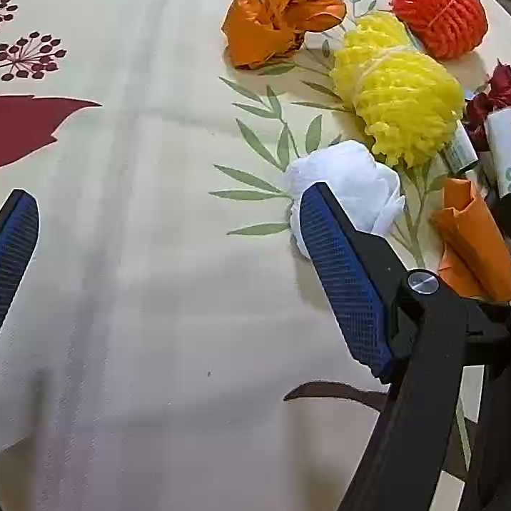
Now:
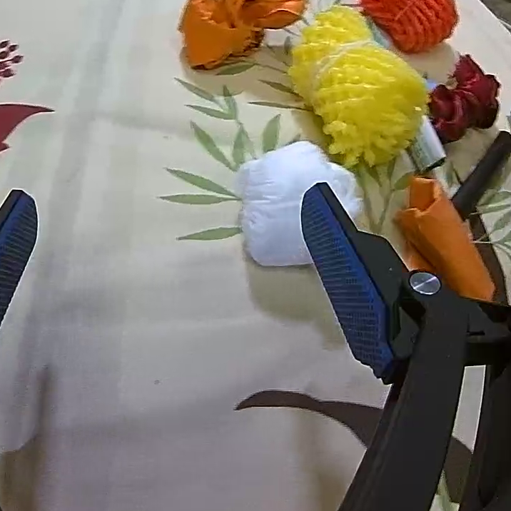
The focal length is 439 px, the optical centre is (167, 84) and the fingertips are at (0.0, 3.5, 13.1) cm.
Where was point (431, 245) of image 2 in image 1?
[468, 244]
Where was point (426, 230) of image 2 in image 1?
[463, 229]
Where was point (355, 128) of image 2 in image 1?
[398, 129]
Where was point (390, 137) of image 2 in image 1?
[429, 139]
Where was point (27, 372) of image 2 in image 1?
[82, 363]
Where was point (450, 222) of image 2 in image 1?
[484, 222]
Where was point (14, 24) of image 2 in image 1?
[55, 19]
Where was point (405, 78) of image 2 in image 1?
[444, 82]
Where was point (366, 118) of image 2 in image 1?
[408, 120]
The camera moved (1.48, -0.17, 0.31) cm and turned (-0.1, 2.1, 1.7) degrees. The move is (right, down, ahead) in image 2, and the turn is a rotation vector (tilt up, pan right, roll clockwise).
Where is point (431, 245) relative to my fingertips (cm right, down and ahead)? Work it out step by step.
Match in image 1: (468, 244)
Lens distortion: too large to triangulate
Depth by eye ≈ 12.9 cm
Right of the camera ≈ 9.5 cm
Down from the camera ≈ 5.8 cm
From the fingertips = (right, down, depth) − fingertips = (9.5, 5.8, 12.9) − (0.0, 3.5, 13.1) = (9.5, 2.3, -0.2) cm
Between the fingers? no
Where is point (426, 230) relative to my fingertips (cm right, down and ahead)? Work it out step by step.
Match in image 1: (463, 229)
Lens distortion: too large to triangulate
Depth by eye ≈ 13.0 cm
Right of the camera ≈ 9.2 cm
Down from the camera ≈ 5.2 cm
From the fingertips = (right, down, depth) − fingertips = (9.2, 5.2, 13.0) − (0.0, 3.5, 13.1) = (9.2, 1.7, -0.1) cm
Between the fingers? no
